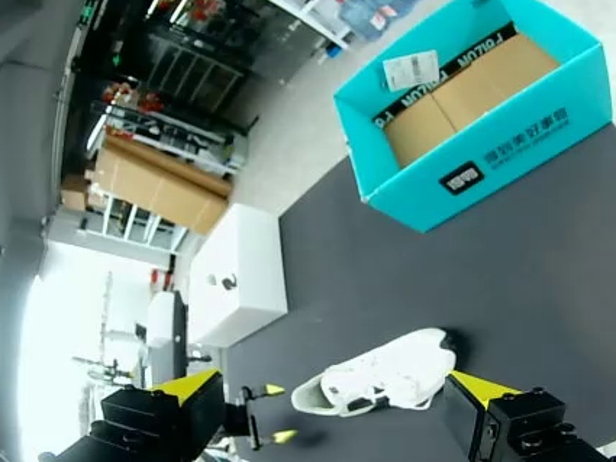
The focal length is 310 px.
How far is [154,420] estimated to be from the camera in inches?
2.67

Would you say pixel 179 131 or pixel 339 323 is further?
pixel 179 131

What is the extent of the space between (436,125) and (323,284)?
1.355 feet

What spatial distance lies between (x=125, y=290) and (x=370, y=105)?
503.8cm

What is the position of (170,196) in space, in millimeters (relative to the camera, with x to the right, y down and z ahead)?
(-1698, -462, 3518)

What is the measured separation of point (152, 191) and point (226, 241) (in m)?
3.109

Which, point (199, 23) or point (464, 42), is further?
point (199, 23)

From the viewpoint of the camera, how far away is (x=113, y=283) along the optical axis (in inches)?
168.24

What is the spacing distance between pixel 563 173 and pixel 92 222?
19.718 feet

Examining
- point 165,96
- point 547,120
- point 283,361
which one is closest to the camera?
point 547,120

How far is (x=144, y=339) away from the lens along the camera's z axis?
291.2cm

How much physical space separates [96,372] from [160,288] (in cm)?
385.9

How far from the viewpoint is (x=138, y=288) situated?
4.558m

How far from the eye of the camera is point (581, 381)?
0.753ft

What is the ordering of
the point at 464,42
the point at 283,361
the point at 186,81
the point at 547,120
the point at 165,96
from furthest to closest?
the point at 186,81
the point at 165,96
the point at 283,361
the point at 464,42
the point at 547,120

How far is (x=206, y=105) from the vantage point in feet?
14.857

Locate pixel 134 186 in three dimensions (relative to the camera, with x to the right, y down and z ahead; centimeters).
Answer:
(-214.4, -60.5, 333.8)

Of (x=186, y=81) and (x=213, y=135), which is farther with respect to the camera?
(x=186, y=81)

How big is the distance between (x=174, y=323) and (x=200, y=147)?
2505 mm

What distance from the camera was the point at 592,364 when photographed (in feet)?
0.745

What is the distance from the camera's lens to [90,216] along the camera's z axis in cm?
458.2

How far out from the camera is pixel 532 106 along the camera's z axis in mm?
271

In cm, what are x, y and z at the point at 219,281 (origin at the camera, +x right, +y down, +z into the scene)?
(-28.7, 15.7, 95.3)
